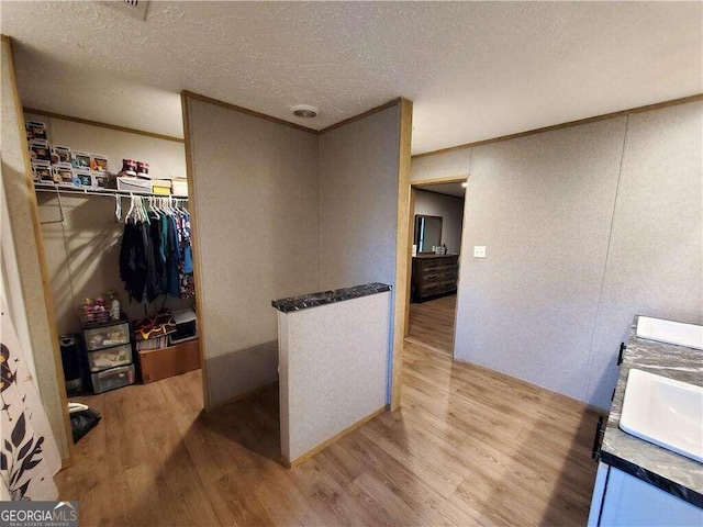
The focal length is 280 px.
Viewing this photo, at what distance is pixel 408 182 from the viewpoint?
204cm

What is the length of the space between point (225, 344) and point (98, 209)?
5.88 feet

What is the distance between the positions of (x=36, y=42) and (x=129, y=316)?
7.40ft

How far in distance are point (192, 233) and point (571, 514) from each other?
2.81 m

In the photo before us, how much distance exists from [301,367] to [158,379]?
6.15 ft

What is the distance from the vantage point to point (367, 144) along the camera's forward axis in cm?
217

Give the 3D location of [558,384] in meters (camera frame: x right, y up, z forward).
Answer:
(1.84, -1.08, 2.47)

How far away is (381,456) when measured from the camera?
1.80m

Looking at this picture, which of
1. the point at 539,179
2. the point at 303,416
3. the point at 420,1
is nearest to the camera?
the point at 420,1

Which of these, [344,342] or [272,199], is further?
[272,199]

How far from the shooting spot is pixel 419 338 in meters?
3.77

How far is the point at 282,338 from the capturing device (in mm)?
1569

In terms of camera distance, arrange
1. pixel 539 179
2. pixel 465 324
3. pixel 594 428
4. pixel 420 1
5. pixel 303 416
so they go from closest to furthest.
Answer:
pixel 420 1, pixel 303 416, pixel 594 428, pixel 539 179, pixel 465 324

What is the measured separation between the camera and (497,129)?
2455mm

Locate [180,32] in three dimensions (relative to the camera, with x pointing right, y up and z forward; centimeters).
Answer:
(-79, 106, 128)

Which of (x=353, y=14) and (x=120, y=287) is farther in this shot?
(x=120, y=287)

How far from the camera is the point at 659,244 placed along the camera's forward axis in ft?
6.40

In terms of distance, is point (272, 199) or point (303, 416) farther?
point (272, 199)

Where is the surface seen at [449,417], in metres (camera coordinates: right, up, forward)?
(0.77, -1.21, 2.19)

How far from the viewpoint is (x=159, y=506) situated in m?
1.44

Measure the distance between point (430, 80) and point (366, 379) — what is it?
6.67 ft

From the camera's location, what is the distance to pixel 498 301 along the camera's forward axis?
2.79m

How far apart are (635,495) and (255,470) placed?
1.74m
